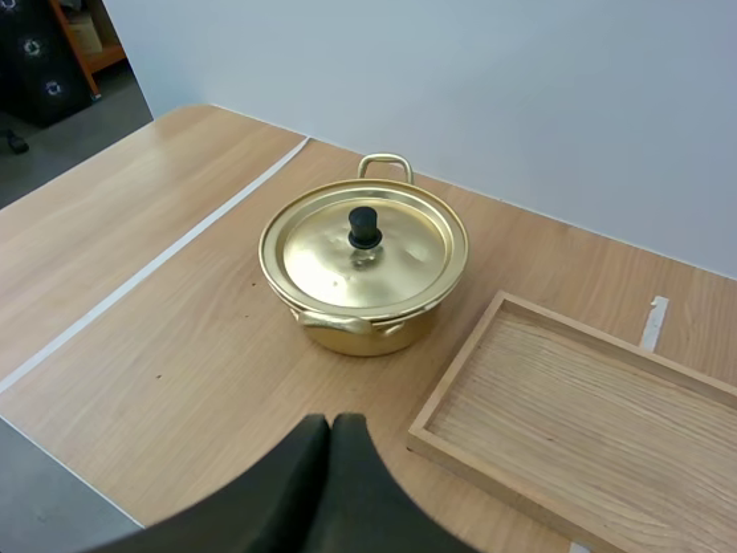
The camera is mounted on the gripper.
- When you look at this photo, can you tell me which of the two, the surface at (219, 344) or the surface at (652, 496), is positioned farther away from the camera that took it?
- I'd go with the surface at (219, 344).
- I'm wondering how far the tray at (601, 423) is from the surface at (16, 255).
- Straight line: 23 inches.
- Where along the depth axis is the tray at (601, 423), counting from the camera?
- About 15 inches.
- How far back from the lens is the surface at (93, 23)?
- Roughly 95 inches.
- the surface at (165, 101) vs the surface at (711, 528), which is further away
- My answer is the surface at (165, 101).
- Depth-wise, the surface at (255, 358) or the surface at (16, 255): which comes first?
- The surface at (255, 358) is nearer.
